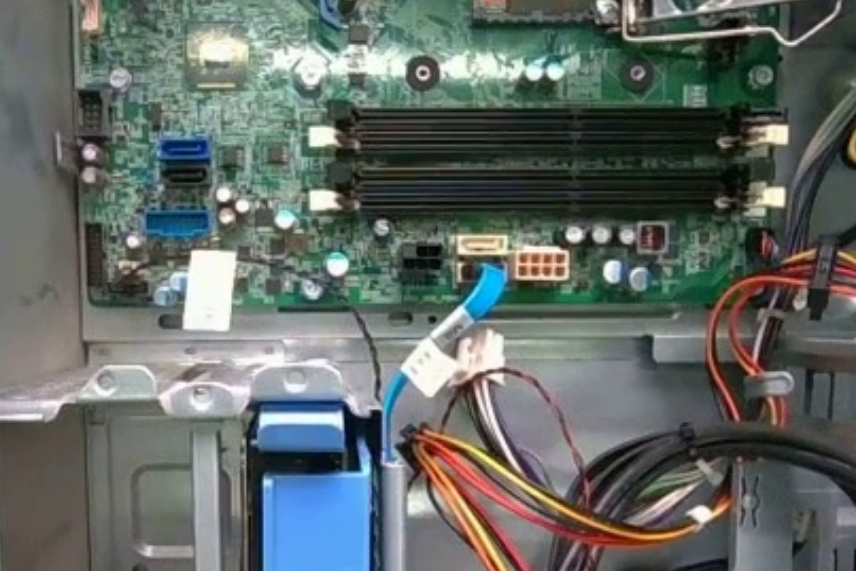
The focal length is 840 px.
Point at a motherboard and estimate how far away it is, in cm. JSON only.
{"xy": [362, 81], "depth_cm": 28.8}
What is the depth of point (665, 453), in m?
0.268
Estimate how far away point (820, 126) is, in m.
0.300
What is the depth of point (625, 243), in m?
0.287
